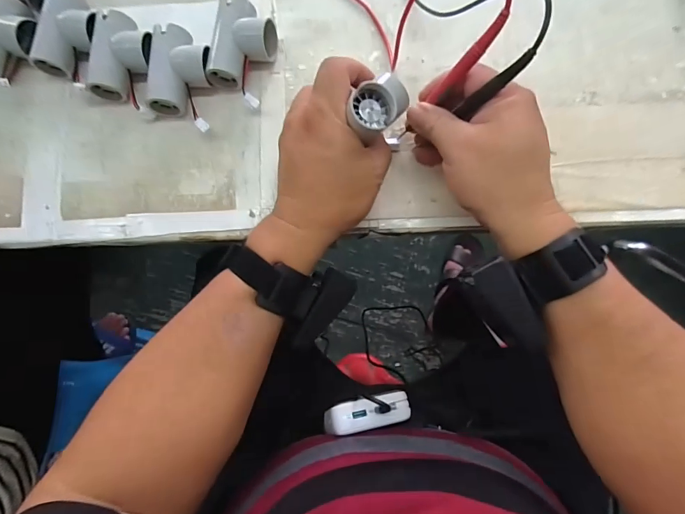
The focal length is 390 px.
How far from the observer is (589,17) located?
36.1cm

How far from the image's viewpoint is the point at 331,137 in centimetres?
27.3

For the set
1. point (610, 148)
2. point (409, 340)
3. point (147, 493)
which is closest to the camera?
point (147, 493)

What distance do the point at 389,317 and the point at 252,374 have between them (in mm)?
809

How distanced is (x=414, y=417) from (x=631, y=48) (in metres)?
0.40

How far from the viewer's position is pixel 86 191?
0.36m

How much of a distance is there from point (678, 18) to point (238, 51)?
403 mm

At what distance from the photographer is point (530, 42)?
36.4 cm

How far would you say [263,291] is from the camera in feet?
0.92

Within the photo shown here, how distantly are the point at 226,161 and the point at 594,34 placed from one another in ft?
1.18

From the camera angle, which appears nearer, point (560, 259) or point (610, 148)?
point (560, 259)

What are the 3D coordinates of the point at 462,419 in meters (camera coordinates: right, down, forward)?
(0.120, 0.162, 0.390)

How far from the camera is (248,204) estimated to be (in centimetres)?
35.5

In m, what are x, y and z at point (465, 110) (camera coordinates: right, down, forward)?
(0.091, -0.109, 0.289)

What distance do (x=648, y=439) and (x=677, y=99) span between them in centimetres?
30.0

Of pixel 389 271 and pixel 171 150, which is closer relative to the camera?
pixel 171 150

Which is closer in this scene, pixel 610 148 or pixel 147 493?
pixel 147 493

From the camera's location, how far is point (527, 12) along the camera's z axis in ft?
1.21

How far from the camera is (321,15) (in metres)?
0.38

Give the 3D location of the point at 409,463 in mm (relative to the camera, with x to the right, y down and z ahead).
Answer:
(48, 147, 277)

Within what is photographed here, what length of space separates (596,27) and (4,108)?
57.0 cm

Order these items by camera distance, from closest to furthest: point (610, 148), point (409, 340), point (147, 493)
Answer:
1. point (147, 493)
2. point (610, 148)
3. point (409, 340)

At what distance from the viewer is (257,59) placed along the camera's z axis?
1.165ft
